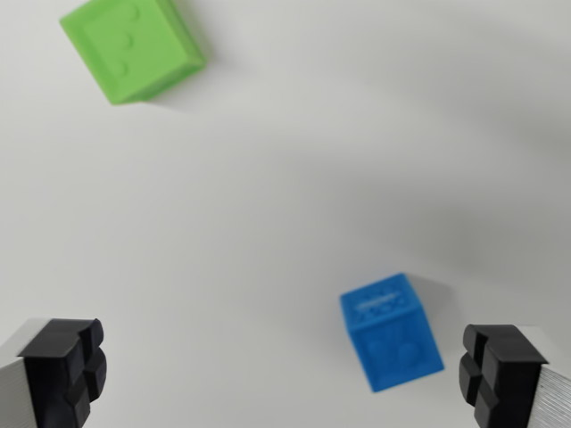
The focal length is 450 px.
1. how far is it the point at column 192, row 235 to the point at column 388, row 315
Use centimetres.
15.4cm
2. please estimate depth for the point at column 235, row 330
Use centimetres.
36.3cm
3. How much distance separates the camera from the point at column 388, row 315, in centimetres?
30.2cm
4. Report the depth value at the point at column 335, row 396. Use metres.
0.380m
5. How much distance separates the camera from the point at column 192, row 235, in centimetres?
34.1cm
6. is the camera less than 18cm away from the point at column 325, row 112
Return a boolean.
false
